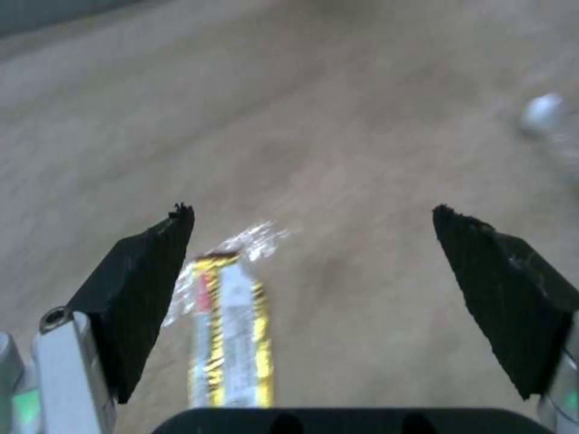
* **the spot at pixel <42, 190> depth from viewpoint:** 37 centimetres
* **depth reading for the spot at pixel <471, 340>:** 26 centimetres
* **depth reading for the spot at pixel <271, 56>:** 46 centimetres
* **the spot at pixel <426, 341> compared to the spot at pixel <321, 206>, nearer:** The spot at pixel <426, 341>
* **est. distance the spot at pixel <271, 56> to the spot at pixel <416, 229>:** 30 centimetres
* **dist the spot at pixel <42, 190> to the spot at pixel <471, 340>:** 50 centimetres
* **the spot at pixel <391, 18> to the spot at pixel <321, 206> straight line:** 31 centimetres
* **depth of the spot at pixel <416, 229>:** 31 centimetres
